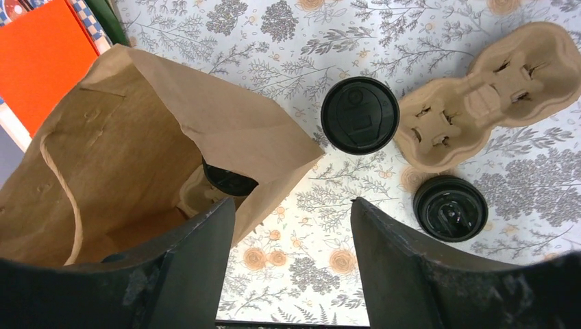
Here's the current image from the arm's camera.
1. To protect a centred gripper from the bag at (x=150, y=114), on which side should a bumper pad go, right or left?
left
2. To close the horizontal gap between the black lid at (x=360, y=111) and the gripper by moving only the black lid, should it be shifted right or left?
left
